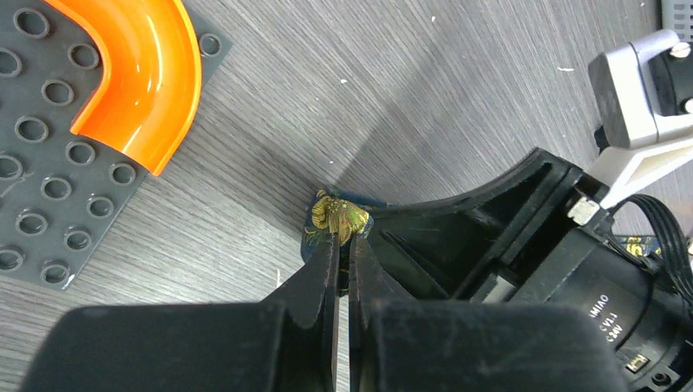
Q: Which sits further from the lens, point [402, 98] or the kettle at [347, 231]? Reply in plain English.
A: I can't see the kettle here.
Q: Find a grey baseplate and give the pixel.
A: [23, 161]
